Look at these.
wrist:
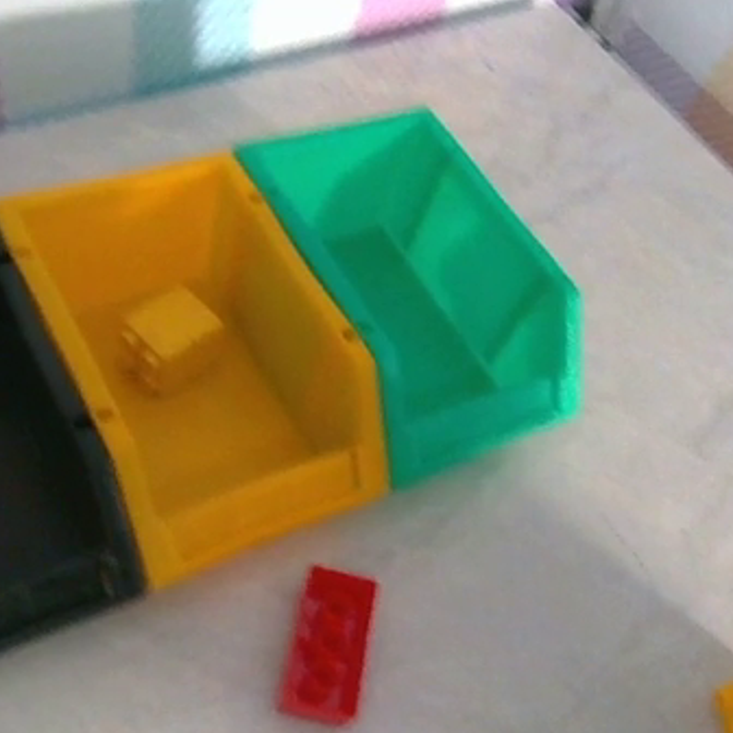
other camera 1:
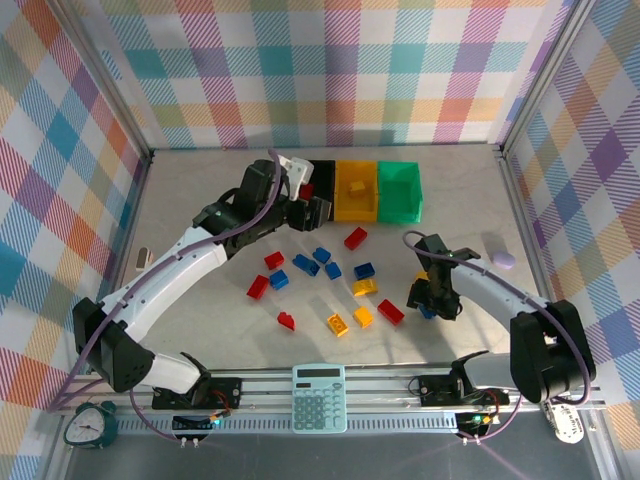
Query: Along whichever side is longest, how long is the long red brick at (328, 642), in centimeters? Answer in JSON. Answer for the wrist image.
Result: {"value_cm": 6.6}
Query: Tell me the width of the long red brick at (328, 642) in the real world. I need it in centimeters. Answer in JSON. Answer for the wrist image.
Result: {"value_cm": 3.4}
